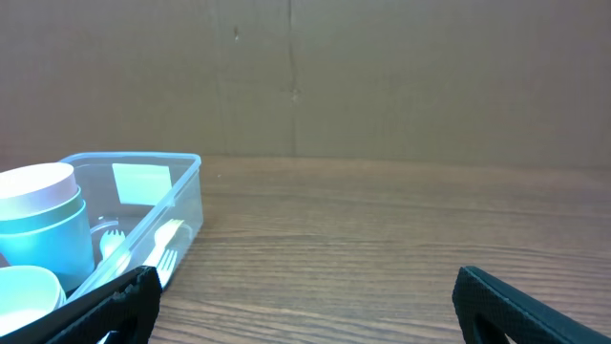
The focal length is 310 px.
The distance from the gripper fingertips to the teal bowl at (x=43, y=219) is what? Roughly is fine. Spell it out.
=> thirty centimetres
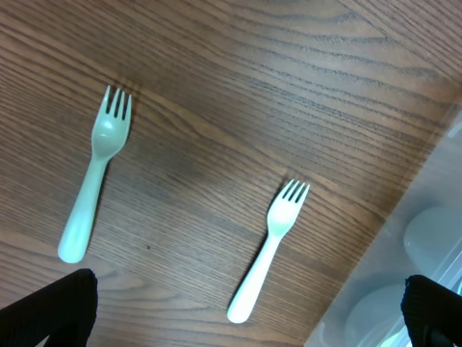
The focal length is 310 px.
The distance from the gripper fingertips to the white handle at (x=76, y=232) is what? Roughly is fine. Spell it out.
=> twenty-two centimetres
